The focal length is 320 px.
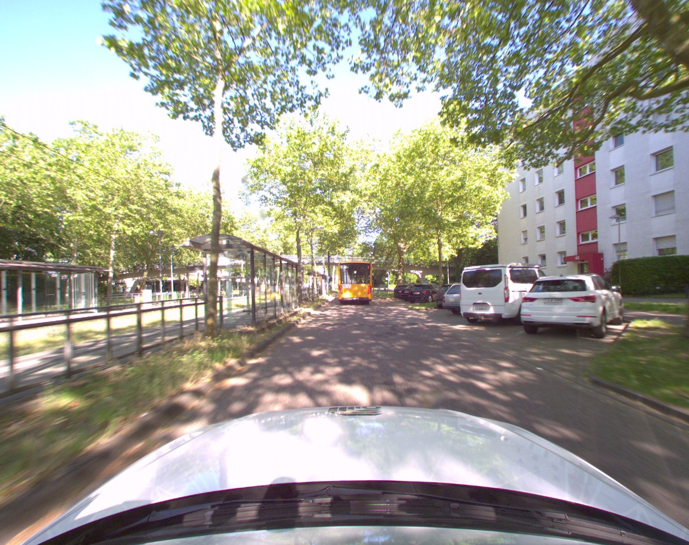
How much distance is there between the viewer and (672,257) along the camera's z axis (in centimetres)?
1744

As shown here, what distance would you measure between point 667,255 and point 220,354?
89.7 ft

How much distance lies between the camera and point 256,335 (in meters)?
8.18

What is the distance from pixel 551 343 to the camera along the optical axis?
749 centimetres

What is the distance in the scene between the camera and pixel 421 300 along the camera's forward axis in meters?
23.8

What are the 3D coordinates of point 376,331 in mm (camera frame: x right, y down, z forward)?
(1033, 1911, 10406)

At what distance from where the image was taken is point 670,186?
65.8 feet

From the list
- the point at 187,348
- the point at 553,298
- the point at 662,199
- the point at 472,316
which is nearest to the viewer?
the point at 187,348

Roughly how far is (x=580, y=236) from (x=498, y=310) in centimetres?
2284

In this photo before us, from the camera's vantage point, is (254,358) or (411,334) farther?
(411,334)

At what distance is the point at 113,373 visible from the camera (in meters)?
4.71

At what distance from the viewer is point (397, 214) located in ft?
68.1

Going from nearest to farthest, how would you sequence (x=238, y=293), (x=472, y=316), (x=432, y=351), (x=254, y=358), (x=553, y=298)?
(x=254, y=358) < (x=432, y=351) < (x=553, y=298) < (x=472, y=316) < (x=238, y=293)

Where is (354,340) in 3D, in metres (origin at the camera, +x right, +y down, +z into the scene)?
(0.29, 1.87, 8.97)

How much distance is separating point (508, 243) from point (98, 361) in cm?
3951

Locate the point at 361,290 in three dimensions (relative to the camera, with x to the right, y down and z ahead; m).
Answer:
(1.23, 1.29, 23.53)

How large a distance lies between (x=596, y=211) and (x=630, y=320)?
2058 centimetres

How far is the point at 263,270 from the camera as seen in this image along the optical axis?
10840 millimetres

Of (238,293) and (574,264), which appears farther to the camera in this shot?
(238,293)

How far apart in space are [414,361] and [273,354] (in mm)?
3087

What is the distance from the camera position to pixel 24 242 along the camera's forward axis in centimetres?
3899

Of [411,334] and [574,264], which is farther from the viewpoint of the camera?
[574,264]

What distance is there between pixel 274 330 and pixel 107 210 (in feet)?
51.6
